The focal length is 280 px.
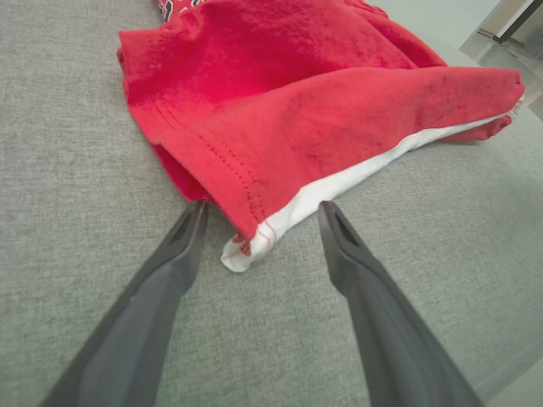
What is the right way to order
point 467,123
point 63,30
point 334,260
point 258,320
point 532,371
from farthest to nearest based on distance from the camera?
1. point 467,123
2. point 532,371
3. point 63,30
4. point 258,320
5. point 334,260

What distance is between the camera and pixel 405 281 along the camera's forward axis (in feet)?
0.502

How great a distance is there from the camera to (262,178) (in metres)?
0.108

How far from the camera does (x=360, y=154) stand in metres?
0.159

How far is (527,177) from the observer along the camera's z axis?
11.27 inches

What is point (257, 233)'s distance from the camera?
0.104m

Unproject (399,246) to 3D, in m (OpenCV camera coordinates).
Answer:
(0.073, 0.025, 0.161)

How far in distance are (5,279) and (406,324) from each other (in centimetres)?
11.9

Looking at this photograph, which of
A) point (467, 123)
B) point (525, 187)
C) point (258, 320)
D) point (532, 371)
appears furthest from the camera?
point (525, 187)

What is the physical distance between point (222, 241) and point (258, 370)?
52 millimetres

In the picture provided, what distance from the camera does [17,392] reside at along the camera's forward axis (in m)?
0.073

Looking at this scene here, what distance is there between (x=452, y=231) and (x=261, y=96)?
0.154 metres

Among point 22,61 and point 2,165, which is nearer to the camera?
point 2,165

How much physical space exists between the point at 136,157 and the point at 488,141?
33.4cm

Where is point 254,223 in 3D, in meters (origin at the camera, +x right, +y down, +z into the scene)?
(-0.006, 0.007, 0.103)

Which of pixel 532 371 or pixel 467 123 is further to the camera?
pixel 467 123

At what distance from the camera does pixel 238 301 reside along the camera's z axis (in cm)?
11.2

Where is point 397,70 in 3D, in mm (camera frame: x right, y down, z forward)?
(77, -81, 168)

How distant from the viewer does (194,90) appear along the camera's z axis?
0.143 meters

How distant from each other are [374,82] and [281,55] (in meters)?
0.055

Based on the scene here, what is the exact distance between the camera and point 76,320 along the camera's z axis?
8.7 cm

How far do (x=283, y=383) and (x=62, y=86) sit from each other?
0.163 metres

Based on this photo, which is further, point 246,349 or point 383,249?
point 383,249
